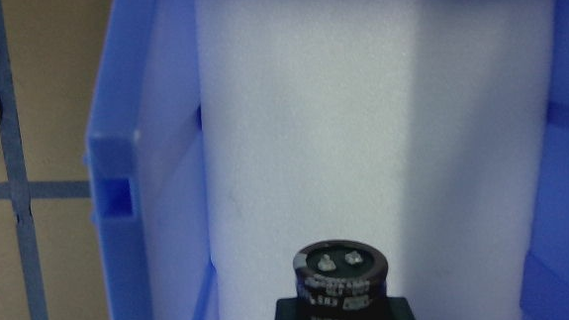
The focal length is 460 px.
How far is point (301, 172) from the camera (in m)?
0.25
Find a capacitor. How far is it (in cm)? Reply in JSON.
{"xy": [340, 274], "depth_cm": 14.2}
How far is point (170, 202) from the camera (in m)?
0.17
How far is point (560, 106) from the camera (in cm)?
23.7
